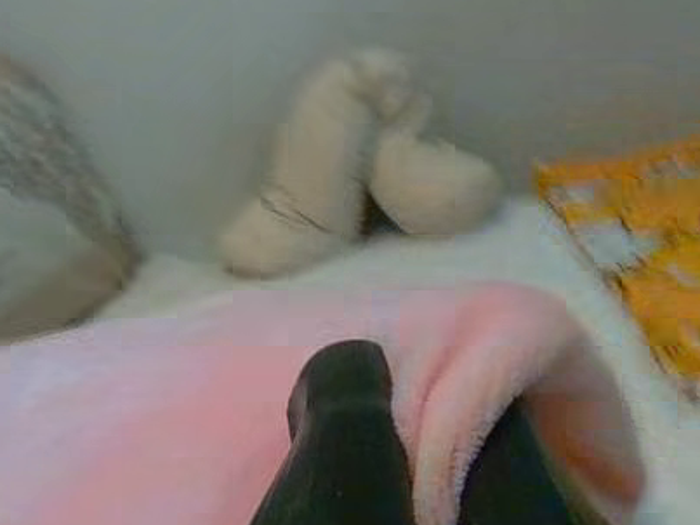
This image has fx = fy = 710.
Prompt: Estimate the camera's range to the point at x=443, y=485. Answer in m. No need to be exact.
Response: 0.06 m

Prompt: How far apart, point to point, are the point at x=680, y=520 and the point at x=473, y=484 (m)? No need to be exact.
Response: 0.44 m

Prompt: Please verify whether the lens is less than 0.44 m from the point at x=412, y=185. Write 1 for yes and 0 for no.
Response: 0

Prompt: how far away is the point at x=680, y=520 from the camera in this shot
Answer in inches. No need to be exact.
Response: 17 in

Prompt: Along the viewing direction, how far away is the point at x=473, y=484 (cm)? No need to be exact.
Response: 7 cm

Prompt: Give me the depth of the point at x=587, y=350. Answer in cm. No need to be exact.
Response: 10 cm

